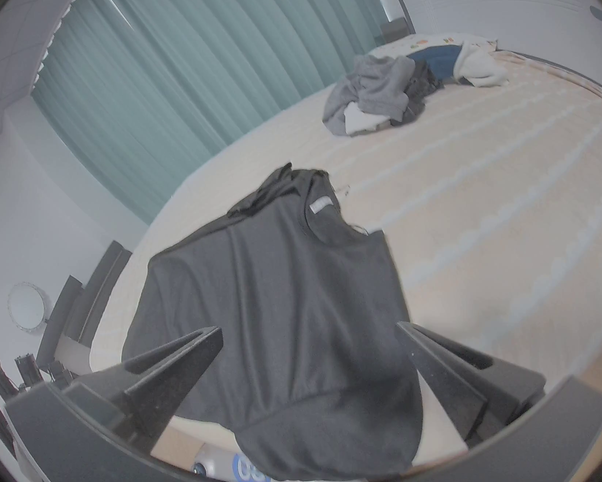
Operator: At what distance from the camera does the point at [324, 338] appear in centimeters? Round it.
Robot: About 15 cm from the camera.
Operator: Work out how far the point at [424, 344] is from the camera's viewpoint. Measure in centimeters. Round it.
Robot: The depth is 7 cm.
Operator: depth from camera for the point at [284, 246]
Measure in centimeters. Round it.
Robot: 26 cm, roughly.
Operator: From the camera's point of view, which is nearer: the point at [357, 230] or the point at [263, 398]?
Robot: The point at [263, 398] sits closer.
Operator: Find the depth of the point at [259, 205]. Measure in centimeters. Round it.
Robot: Close to 35 cm.
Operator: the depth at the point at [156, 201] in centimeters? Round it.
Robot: Around 187 cm.
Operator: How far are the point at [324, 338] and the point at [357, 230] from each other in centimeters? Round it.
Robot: Roughly 12 cm.
